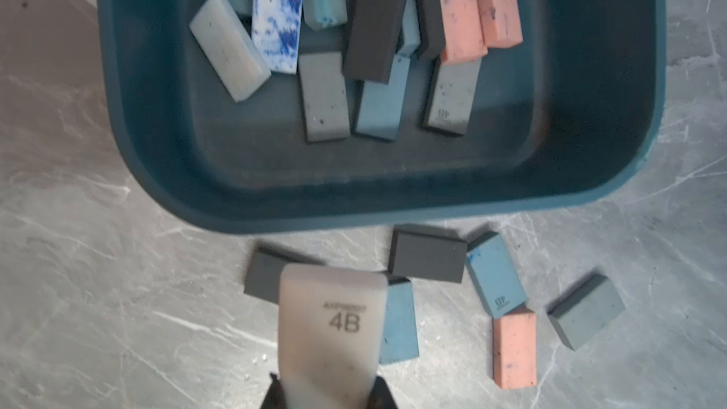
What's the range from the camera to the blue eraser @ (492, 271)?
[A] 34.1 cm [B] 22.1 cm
[B]
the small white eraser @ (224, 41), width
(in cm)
2.5 cm
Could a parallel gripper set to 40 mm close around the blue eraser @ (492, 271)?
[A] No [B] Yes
[B]
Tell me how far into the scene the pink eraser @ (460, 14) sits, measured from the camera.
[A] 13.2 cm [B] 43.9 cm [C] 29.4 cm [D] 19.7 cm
[D]
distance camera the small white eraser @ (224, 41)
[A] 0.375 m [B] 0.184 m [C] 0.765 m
[B]
